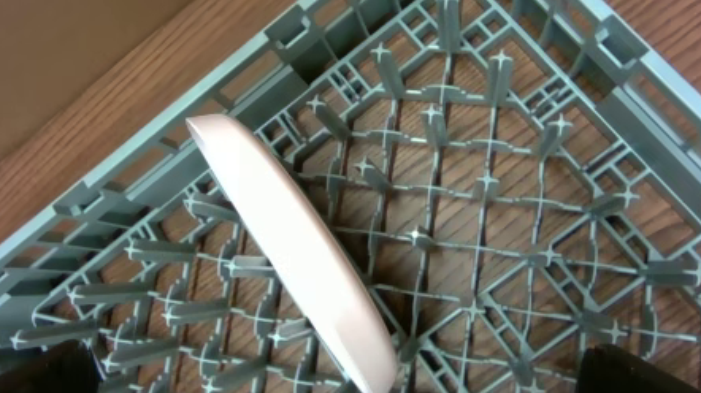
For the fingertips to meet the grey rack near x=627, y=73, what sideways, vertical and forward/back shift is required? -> right by 167 millimetres, up by 5 millimetres and forward by 225 millimetres
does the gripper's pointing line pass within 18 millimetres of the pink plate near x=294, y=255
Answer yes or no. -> no
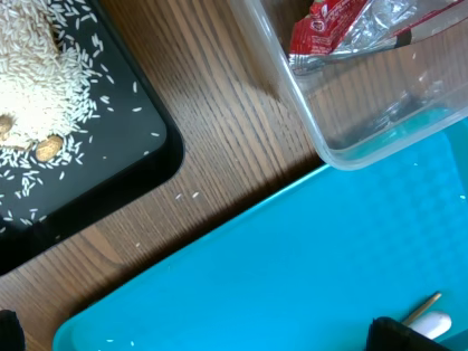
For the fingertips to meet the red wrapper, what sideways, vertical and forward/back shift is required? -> right by 77 millimetres, up by 71 millimetres and forward by 160 millimetres
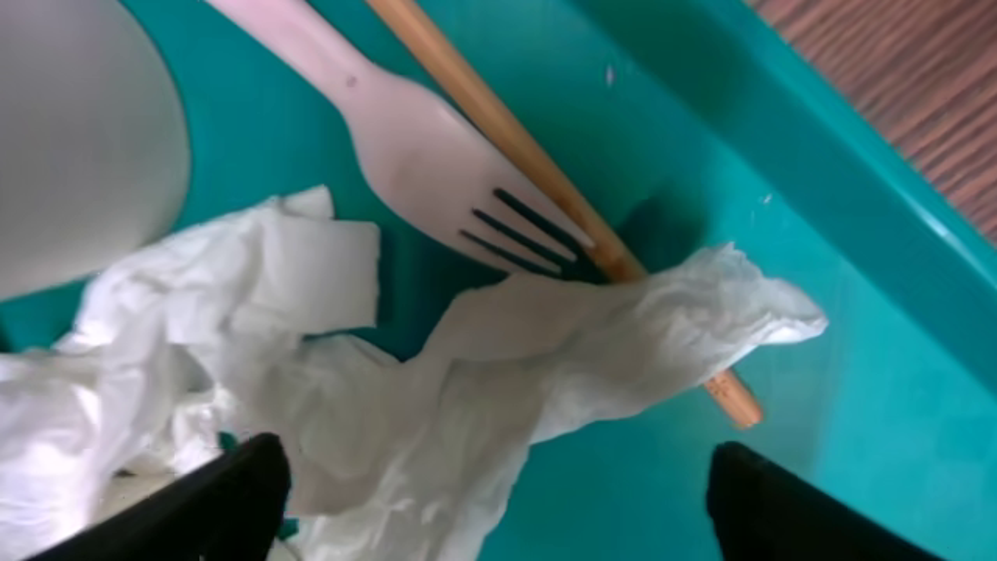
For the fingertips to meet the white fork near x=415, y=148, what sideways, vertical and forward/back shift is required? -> left by 16 millimetres, up by 52 millimetres and forward by 28 millimetres
